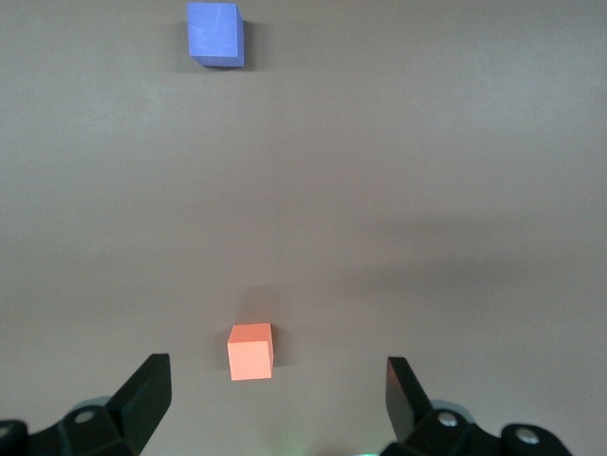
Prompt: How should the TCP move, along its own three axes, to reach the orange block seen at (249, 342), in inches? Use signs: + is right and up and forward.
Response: (-2.7, -5.9, 14.4)

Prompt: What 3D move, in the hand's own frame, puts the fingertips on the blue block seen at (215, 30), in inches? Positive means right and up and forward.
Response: (-3.7, 10.4, 12.2)

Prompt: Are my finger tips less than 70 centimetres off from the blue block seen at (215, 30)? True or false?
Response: True

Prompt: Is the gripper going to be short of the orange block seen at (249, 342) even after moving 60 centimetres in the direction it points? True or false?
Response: False

